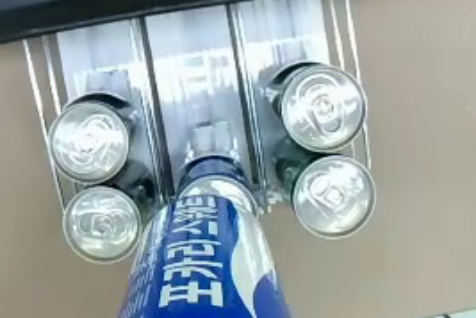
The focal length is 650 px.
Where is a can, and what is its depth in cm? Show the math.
Location: (318, 100)
Edges: (300, 62), (342, 147)
Span in pixels = √((342 - 300)² + (147 - 62)²) = 95 px
Actual span ≈ 5.7 cm
Depth = focal length × actual span / span in pixels = 650 × 5.7 / 95 = 39.0 cm
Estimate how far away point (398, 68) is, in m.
0.495
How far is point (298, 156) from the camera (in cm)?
42.9
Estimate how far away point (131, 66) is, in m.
0.505
